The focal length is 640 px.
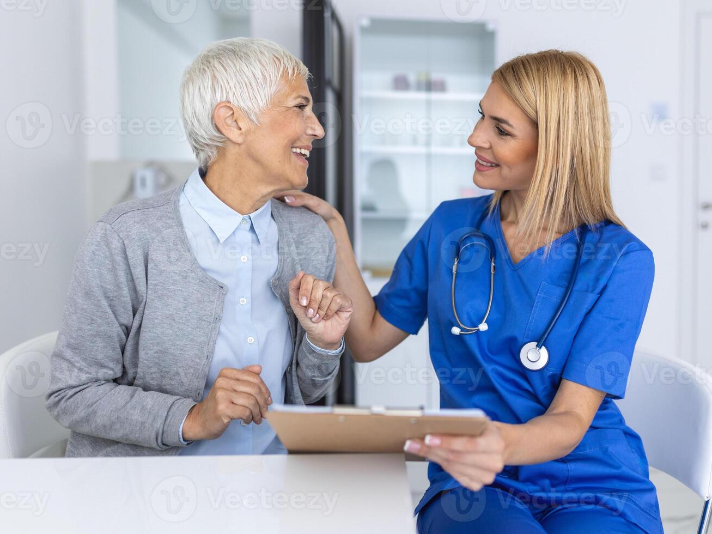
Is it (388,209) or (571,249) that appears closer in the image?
(571,249)

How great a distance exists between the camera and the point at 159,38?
2.99m

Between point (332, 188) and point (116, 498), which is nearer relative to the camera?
point (116, 498)

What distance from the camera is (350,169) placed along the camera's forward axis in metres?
3.36

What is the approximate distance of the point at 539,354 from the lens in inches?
44.0

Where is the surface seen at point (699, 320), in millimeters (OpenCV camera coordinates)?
(2049, 320, 3800)

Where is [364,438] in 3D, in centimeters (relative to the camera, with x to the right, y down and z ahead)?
(1, 21, 78)

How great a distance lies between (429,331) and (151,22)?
239 cm

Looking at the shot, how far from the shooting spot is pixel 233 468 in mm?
816

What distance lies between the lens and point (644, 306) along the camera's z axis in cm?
115

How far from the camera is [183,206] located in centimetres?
126

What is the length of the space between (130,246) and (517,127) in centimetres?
77

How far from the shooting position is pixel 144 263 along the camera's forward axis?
118cm

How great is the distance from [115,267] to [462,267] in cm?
66

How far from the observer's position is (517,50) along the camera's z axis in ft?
11.6

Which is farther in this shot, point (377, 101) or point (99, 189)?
point (377, 101)

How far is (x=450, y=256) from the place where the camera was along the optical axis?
1.32 metres

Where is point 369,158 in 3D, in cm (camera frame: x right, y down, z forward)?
(7, -58, 340)

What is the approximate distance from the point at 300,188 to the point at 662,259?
317 centimetres

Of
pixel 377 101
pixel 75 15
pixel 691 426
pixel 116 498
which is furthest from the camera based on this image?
pixel 377 101

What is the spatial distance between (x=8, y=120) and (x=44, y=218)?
42 cm

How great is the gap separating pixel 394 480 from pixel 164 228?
2.21 ft

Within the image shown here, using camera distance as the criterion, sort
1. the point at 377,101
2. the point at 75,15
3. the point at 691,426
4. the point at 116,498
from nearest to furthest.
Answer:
the point at 116,498 → the point at 691,426 → the point at 75,15 → the point at 377,101
